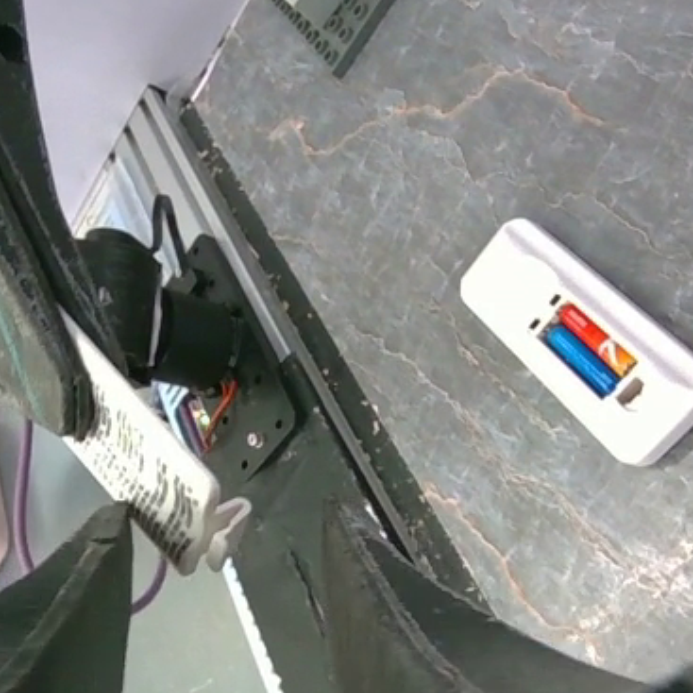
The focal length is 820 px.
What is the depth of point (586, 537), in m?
0.353
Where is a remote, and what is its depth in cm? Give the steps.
Location: (665, 395)
Endpoints: (548, 389), (624, 295)
Size in the image = √((624 − 548)² + (389 − 295)²) = 121 px
Real size ≈ 4.9 cm
Depth = focal length × real size / size in the image = 820 × 4.9 / 121 = 33.2 cm
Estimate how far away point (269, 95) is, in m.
0.593
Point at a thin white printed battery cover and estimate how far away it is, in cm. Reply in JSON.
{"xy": [146, 450], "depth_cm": 14.0}
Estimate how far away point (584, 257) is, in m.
0.374
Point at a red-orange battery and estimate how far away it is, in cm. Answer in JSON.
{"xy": [593, 340], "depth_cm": 34.5}
